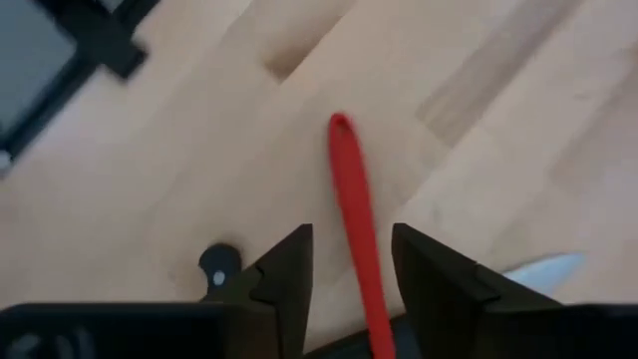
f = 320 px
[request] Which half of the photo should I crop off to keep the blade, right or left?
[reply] left
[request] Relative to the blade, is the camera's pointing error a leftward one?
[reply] yes
